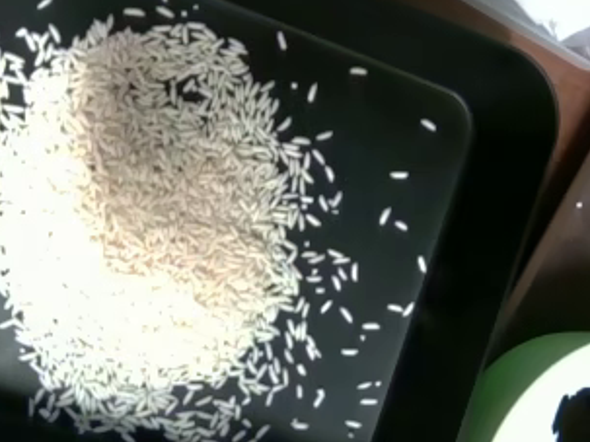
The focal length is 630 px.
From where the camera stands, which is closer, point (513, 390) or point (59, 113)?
point (59, 113)

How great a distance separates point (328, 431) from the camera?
25.0cm

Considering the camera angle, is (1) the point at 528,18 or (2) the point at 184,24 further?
(1) the point at 528,18

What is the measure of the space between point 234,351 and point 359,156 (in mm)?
88

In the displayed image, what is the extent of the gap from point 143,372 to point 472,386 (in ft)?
0.385

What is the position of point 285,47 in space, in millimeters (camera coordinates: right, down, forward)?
(-4, -65, 235)

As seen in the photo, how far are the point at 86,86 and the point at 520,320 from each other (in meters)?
0.195

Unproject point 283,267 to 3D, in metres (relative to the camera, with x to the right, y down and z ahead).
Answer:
(-0.005, 0.018, 0.240)

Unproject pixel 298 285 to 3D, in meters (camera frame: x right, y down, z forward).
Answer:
(0.001, 0.024, 0.243)

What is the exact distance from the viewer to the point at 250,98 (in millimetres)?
233

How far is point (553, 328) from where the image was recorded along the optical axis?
272 millimetres

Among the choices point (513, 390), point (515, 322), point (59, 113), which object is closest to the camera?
point (59, 113)

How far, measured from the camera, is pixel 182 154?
22.8cm

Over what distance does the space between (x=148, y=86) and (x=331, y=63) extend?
6.9 cm

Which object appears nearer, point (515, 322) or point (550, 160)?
point (550, 160)

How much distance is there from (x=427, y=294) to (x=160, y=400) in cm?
11.0

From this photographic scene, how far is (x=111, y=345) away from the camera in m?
0.227

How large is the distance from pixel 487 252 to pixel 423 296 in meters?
0.032

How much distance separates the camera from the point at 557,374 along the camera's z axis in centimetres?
26.8

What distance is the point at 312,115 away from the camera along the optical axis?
23.9 centimetres

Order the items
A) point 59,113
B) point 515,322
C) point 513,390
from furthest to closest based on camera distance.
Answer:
point 515,322 > point 513,390 > point 59,113

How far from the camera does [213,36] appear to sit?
228 mm

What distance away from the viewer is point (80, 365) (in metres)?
0.225
